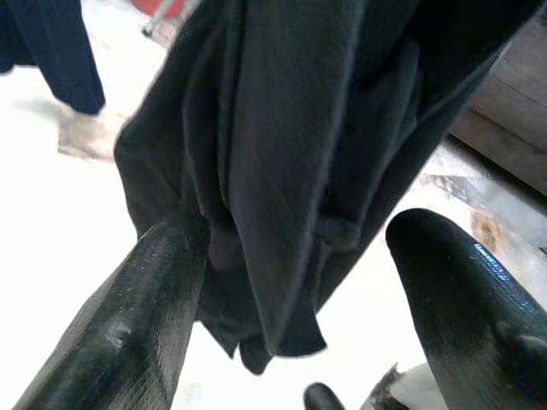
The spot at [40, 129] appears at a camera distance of 0.883 m.
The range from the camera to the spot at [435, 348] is 0.076 m.
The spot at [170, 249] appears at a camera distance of 0.073 m.
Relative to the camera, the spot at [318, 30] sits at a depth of 0.067 m.
